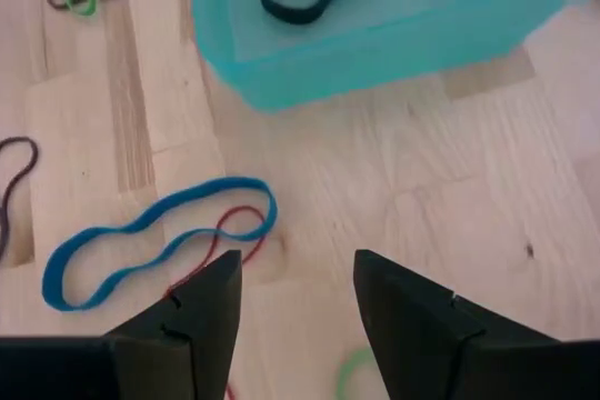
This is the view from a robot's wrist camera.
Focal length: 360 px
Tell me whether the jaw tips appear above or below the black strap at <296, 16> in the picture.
In the picture, the jaw tips are below the black strap at <296, 16>.
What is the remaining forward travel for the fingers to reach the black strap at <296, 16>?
Something like 16 centimeters.
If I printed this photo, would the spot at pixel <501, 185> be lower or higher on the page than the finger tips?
The spot at pixel <501, 185> is higher in the photo.
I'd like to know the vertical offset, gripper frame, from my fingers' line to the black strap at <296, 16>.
You need 9 centimeters up.
